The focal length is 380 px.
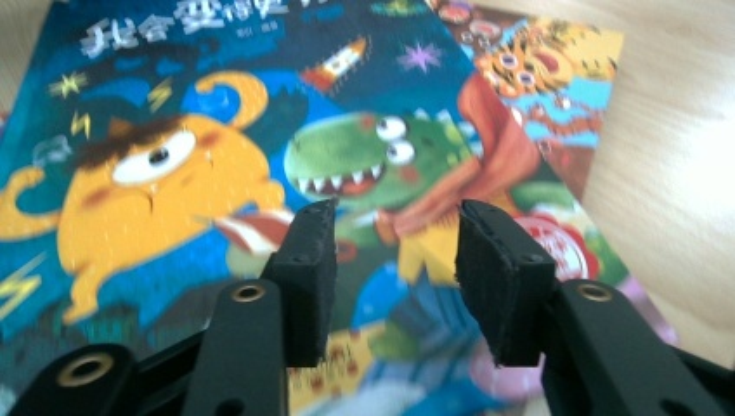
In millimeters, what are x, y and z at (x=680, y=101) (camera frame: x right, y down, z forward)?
(162, -55, 193)

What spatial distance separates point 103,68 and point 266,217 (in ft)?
0.456

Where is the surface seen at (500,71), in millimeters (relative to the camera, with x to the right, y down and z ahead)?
(65, -66, 184)

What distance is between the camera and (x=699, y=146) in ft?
0.577

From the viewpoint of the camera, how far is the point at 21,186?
6.03 inches

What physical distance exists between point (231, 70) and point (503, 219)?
0.511 ft

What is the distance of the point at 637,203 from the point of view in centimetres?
16.2

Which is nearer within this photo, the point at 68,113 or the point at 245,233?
the point at 245,233

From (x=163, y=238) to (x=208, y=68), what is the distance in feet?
0.317

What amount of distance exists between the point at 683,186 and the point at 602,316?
0.148 meters

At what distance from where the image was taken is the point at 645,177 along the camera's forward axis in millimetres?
168

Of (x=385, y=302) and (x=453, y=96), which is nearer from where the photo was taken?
(x=385, y=302)

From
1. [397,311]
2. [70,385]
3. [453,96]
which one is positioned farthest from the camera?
[453,96]

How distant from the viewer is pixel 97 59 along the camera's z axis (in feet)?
0.653

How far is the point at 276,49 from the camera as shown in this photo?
192 mm

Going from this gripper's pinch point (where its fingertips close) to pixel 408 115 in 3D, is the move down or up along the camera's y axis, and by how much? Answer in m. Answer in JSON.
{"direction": "up", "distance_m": 0.046}

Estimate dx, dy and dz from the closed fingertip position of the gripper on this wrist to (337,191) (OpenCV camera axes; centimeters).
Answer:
(-2.0, -1.3, 2.8)

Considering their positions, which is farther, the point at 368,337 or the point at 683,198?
the point at 683,198

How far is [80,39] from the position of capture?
0.212 m

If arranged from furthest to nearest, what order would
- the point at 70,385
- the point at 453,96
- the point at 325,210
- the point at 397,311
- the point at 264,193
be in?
the point at 453,96, the point at 264,193, the point at 397,311, the point at 325,210, the point at 70,385

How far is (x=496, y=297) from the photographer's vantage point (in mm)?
76

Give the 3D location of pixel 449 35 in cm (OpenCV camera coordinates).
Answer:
(4.2, -8.7, 19.0)

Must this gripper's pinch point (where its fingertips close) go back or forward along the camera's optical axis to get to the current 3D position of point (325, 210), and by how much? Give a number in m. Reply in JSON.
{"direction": "back", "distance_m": 0.019}

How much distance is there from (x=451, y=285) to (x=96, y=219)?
13.2 centimetres

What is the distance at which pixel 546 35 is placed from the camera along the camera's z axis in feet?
0.647

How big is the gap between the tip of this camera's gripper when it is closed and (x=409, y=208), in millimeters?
23

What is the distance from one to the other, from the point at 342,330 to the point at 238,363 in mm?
64
